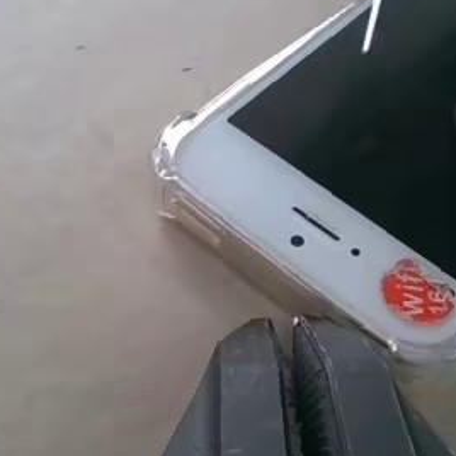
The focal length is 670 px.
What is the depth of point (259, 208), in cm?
10.5
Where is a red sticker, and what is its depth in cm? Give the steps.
Position in the image: (421, 300)
Edges: (387, 275), (444, 318)
Apparent span = √((444 - 387)² + (318 - 275)²) = 71 px
True span ≈ 1.0 cm
Distance from the camera = focal length × true span / apparent span = 670 × 1.0 / 71 = 9.4 cm
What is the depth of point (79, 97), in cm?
13.1
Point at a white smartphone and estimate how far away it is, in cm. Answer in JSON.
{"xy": [334, 142], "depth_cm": 11.3}
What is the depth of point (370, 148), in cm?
11.3
